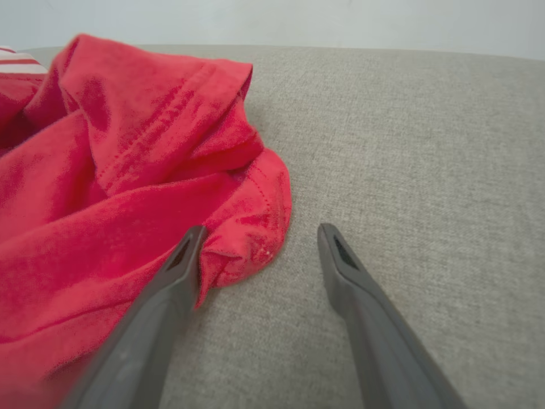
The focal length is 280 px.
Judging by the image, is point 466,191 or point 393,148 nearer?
point 466,191

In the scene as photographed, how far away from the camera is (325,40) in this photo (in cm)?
43.3

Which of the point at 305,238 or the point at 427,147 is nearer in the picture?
the point at 305,238

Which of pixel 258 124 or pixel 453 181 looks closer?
pixel 453 181

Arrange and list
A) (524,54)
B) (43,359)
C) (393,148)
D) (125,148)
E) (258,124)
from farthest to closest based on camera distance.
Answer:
(524,54) → (258,124) → (393,148) → (125,148) → (43,359)

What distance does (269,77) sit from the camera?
0.224 m

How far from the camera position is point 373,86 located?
0.644ft

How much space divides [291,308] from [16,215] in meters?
0.104

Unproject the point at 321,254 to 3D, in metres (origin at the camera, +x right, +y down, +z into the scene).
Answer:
(0.018, 0.018, 0.102)

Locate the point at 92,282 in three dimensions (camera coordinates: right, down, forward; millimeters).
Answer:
(-61, 26, 91)

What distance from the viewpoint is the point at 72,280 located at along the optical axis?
0.292ft

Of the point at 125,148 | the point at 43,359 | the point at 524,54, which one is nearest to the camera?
the point at 43,359

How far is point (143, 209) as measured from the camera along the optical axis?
101mm

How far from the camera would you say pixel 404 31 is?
393 mm

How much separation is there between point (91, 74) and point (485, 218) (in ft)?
0.534

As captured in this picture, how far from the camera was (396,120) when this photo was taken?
0.163 metres

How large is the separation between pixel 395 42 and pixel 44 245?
18.55 inches

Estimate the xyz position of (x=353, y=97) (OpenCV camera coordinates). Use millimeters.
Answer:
(53, -70, 186)

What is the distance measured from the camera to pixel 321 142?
0.513ft

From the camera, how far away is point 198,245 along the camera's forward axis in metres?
0.096

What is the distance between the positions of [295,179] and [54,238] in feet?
0.326

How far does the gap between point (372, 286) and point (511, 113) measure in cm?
15.1

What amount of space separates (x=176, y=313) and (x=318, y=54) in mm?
253
